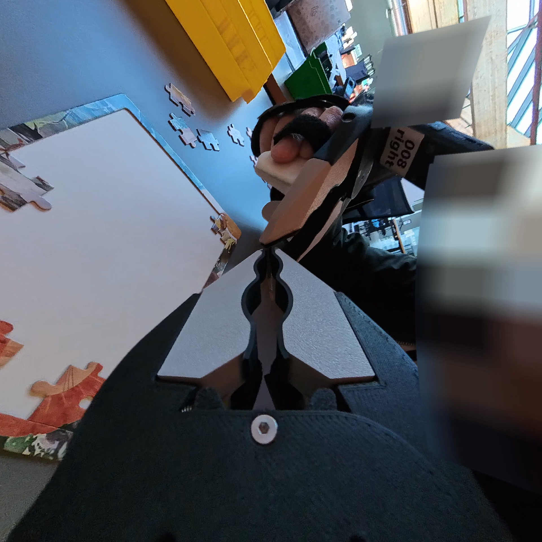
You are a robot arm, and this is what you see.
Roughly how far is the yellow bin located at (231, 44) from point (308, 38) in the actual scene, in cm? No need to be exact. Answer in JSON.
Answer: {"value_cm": 120}
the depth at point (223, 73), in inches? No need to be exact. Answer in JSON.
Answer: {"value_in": 17}
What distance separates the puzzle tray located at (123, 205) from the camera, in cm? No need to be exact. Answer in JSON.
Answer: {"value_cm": 22}
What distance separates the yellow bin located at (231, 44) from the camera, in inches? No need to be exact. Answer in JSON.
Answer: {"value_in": 15}
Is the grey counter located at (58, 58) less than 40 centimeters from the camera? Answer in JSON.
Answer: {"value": true}
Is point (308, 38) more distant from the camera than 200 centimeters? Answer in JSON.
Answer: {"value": false}
